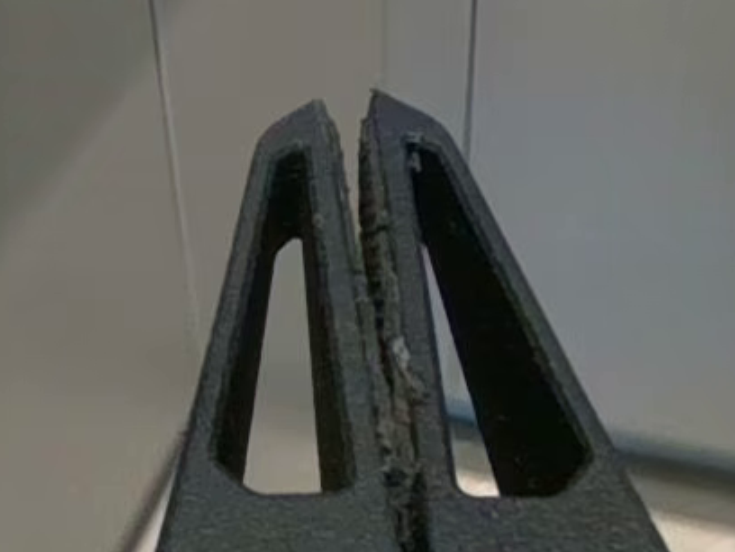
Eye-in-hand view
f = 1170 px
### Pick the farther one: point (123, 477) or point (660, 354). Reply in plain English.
I think point (660, 354).

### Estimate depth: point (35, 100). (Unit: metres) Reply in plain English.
It's roughly 0.383 m from the lens.

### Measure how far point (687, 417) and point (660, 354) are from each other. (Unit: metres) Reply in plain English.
Roughly 0.074 m in a straight line.

